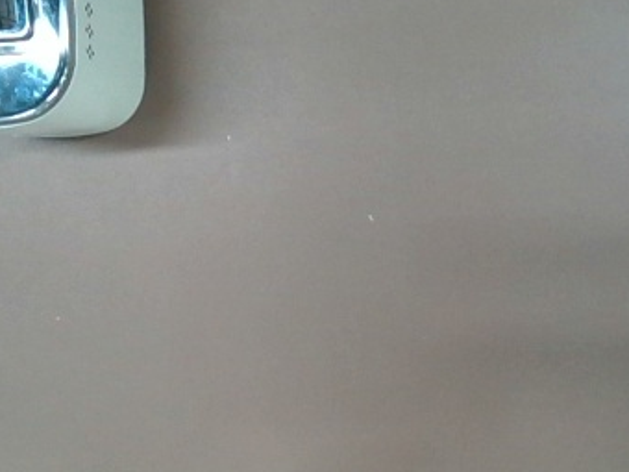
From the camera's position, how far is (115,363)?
2.138 ft

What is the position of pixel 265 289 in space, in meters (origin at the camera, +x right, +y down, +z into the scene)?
(-0.043, 0.048, 0.635)

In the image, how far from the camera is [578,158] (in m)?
0.606

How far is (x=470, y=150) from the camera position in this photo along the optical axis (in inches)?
24.05

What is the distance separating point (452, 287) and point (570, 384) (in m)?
0.138

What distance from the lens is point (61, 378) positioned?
2.153ft

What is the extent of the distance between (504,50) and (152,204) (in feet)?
1.068

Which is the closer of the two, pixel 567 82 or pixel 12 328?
pixel 567 82

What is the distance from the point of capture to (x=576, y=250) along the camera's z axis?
614 mm

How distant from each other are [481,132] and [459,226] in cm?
8.1

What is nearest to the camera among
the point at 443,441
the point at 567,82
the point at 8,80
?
the point at 8,80

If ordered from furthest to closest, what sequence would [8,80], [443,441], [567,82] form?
[443,441] > [567,82] > [8,80]

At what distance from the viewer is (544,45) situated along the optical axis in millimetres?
599

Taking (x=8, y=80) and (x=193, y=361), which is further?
(x=193, y=361)

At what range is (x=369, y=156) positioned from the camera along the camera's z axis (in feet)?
2.024

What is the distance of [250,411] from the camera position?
648 mm

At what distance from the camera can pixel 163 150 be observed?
62.8 centimetres

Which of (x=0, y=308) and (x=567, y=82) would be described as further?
(x=0, y=308)

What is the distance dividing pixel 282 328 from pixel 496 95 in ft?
0.891

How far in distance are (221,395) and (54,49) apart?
13.16 inches

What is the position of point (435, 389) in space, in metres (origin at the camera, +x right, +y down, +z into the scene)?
(0.109, 0.138, 0.635)

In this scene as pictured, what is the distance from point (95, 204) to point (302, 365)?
0.232m

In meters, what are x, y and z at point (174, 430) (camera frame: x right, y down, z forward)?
(-0.129, 0.180, 0.655)
